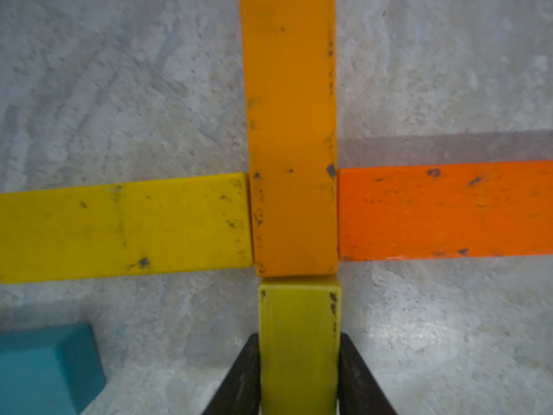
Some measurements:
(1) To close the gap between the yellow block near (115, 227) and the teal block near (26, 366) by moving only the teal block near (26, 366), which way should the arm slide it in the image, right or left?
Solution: Right.
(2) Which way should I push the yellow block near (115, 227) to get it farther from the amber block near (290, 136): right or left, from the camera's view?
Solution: Left.
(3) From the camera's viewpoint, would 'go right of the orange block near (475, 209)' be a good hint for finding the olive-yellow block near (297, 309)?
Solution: No.
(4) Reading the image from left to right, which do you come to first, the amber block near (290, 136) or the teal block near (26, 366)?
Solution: The teal block.
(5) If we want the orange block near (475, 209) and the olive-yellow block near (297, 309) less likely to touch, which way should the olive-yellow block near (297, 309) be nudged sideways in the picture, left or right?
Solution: Left.
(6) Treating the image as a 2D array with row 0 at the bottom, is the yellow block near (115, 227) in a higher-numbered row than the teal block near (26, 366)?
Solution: Yes.
